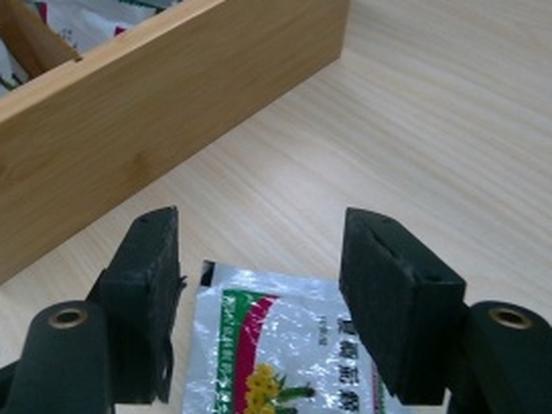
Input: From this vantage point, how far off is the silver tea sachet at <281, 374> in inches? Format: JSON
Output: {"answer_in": 6.3}
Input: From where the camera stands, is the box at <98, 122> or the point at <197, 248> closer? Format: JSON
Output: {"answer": "box at <98, 122>"}
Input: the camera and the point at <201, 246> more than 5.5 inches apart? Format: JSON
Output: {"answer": true}
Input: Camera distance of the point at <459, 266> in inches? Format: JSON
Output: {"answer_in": 7.8}
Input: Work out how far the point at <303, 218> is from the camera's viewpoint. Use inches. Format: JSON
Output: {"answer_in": 8.2}
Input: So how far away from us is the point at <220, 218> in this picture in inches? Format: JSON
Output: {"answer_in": 8.2}
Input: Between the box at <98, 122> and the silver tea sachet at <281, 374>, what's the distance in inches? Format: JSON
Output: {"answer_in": 4.7}
